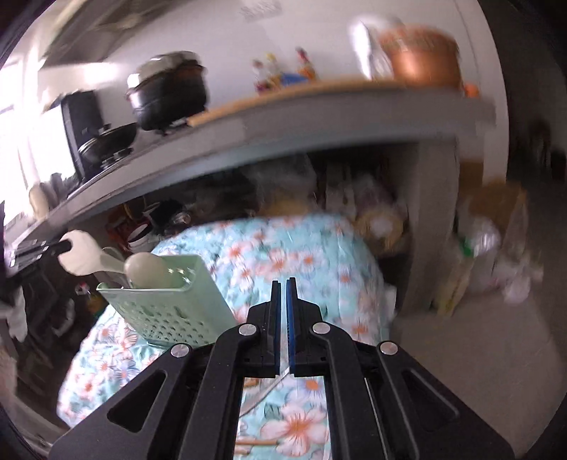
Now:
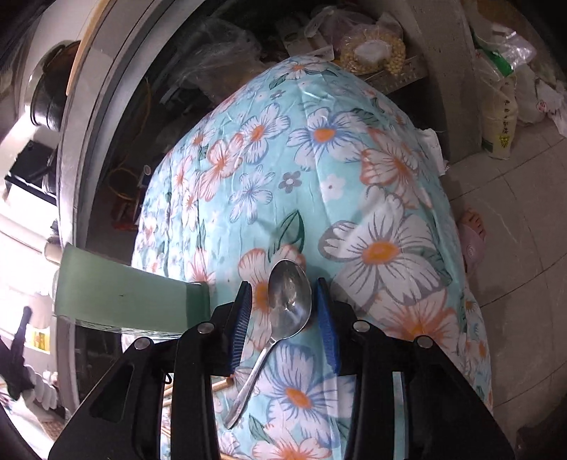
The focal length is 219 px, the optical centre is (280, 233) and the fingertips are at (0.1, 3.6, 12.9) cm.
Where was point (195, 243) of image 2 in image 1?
[244, 300]
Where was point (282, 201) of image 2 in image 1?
[319, 301]
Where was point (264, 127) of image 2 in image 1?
[314, 259]
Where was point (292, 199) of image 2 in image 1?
[324, 301]
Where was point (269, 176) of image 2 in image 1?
[313, 287]
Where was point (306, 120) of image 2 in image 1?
[338, 267]
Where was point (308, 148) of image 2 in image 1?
[336, 282]
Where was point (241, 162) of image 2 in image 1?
[296, 271]
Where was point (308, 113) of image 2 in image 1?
[340, 263]
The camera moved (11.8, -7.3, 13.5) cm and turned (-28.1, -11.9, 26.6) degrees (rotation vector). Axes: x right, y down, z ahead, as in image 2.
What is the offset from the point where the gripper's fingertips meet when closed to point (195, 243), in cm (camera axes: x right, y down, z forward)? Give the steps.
Same point in image 1: (244, 300)
Lens distortion: small
With the camera's turn undone = (244, 300) rotated by (28.1, 11.9, -26.6) degrees = (298, 192)
Parallax in x = 298 - 195 = 103 px
Pixels from centre = 298 - 280 = 18 px
Depth = (focal length * move right - pixels from centre * move ahead) / parallax = (219 * 11.8 - 18 * 13.5) / 103 = (2584.2 - 243) / 103 = 2341.2 / 103 = 22.7 cm
Right of the camera: about -9.4 cm
Down from the camera: about 1.1 cm
Offset = (right, down, depth) - fingertips = (-9.4, 1.1, 22.7) - (0.1, 3.6, 12.9) = (-9.5, -2.5, 9.8) cm
Is that point where the fingertips would close? no
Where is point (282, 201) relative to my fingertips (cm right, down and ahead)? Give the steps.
Same point in image 1: (319, 301)
Lens distortion: small
With the camera's turn undone = (319, 301) rotated by (28.1, 11.9, -26.6) degrees = (370, 158)
Parallax in x = 370 - 282 = 88 px
Pixels from centre = 370 - 280 = 90 px
Depth = (focal length * move right - pixels from centre * move ahead) / parallax = (219 * 11.8 - 90 * 13.5) / 88 = (2584.2 - 1215) / 88 = 1369.2 / 88 = 15.6 cm
Right of the camera = (x - centre x) * depth / focal length = (282 - 280) * 15.6 / 219 = 0.1 cm
Down from the camera = (y - centre y) * depth / focal length = (201 - 233) * 15.6 / 219 = -2.3 cm
Offset = (right, down, depth) - fingertips = (0.1, -2.3, 15.6) - (0.1, 3.6, 12.9) = (0.0, -5.9, 2.7) cm
Is that point where the fingertips would close? no
